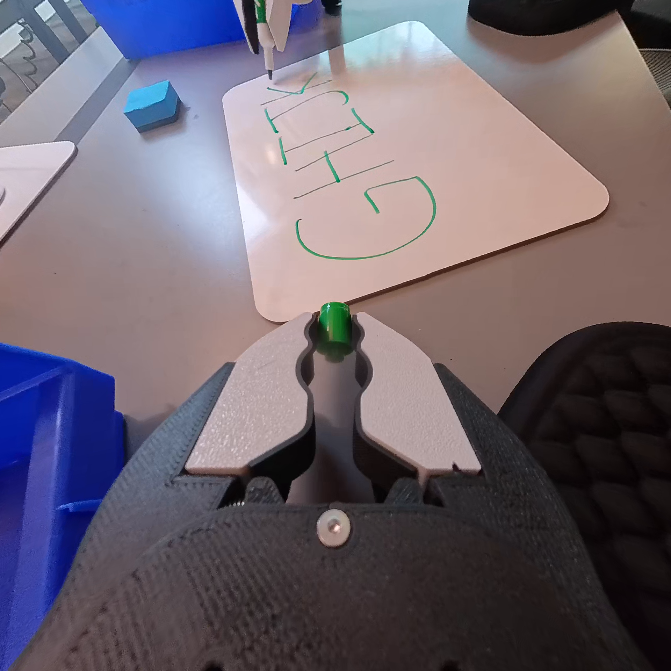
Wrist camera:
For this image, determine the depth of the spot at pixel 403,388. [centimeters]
8.5 cm

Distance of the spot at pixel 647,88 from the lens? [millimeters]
205 mm

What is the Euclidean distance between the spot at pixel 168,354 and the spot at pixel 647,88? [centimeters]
38.7 cm

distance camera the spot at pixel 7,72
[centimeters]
186.8 cm

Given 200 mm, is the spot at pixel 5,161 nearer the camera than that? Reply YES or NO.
NO

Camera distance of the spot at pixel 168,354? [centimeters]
18.5 cm

